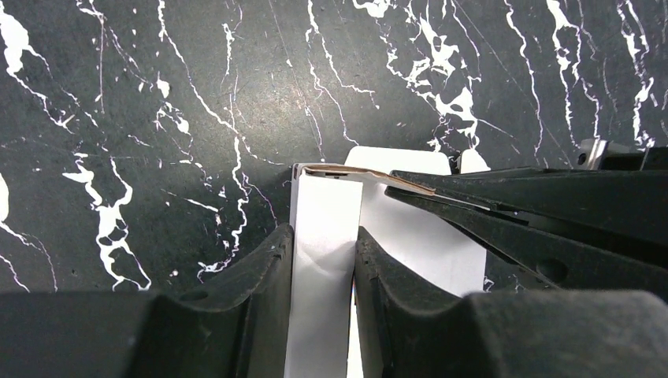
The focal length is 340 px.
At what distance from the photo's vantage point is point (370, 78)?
0.208m

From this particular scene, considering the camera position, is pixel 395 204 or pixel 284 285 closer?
pixel 284 285

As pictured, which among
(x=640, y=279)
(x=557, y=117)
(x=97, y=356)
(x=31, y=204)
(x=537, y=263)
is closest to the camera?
(x=97, y=356)

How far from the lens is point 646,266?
0.095 m

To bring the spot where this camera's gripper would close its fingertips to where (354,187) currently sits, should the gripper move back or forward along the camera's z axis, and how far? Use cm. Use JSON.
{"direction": "back", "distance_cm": 2.5}

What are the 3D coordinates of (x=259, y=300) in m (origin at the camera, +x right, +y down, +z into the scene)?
(-0.014, 0.023, 0.071)

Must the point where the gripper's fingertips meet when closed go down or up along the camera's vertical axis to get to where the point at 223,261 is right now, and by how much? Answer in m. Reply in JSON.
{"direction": "down", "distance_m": 0.022}

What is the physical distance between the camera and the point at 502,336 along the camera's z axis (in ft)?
0.102

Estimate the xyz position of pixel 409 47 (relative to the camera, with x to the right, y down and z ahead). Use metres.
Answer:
(0.051, -0.090, 0.212)

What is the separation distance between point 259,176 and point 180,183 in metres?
0.043

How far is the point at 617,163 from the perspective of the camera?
14.2 cm

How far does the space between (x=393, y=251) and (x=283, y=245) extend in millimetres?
114

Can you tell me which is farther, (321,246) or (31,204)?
(31,204)

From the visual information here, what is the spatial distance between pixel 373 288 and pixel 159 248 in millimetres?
147

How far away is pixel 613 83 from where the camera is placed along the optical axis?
255mm

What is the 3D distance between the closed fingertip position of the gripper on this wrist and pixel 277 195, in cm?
6.0

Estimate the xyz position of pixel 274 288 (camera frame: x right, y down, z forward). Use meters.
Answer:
(-0.013, 0.024, 0.085)

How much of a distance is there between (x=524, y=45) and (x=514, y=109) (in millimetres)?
44

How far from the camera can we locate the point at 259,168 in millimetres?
196

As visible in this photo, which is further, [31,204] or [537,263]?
[31,204]

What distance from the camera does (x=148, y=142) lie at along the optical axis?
0.181 meters

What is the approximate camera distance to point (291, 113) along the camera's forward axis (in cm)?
19.8

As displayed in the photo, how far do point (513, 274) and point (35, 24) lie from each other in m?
0.323

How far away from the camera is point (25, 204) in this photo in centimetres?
16.9

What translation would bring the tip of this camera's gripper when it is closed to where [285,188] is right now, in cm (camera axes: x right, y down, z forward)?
(-2.3, -2.0, 5.2)

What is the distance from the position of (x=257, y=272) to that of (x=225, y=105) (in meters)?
0.125

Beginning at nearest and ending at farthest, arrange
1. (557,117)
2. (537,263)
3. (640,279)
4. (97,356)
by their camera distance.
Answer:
(97,356), (640,279), (537,263), (557,117)
